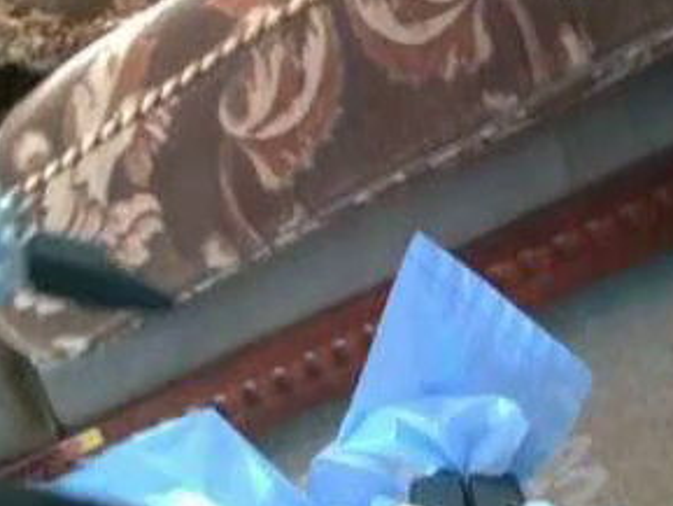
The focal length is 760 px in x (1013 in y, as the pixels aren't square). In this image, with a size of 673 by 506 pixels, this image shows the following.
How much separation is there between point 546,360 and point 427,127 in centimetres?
54.3

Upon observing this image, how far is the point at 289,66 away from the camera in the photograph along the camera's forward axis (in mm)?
757

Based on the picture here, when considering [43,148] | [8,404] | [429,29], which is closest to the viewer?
[429,29]

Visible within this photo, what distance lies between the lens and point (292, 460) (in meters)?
0.964

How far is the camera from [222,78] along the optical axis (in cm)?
77.1

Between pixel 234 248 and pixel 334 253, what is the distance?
0.124 metres

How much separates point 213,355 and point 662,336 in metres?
0.539

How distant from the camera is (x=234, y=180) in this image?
0.787 meters

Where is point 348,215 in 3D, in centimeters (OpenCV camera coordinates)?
(1.5, -2.9, 79.4)

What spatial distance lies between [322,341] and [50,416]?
359 millimetres

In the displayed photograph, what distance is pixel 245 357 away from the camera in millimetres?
936

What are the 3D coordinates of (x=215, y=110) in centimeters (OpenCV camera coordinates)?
(-11.9, -10.7, 77.7)

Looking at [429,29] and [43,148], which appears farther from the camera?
[43,148]

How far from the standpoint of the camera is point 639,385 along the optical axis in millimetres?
821

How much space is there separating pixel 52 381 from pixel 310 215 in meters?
0.396

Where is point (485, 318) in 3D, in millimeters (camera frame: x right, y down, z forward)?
(44, 14, 217)

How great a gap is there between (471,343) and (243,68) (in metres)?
0.586

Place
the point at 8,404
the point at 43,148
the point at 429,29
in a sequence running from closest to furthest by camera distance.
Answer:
1. the point at 429,29
2. the point at 43,148
3. the point at 8,404

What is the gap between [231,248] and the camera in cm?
80.5

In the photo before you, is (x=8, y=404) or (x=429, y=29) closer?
(x=429, y=29)

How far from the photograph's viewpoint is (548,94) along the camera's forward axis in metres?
0.720

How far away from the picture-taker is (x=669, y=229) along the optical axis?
829 mm

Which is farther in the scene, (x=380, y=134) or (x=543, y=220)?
(x=543, y=220)
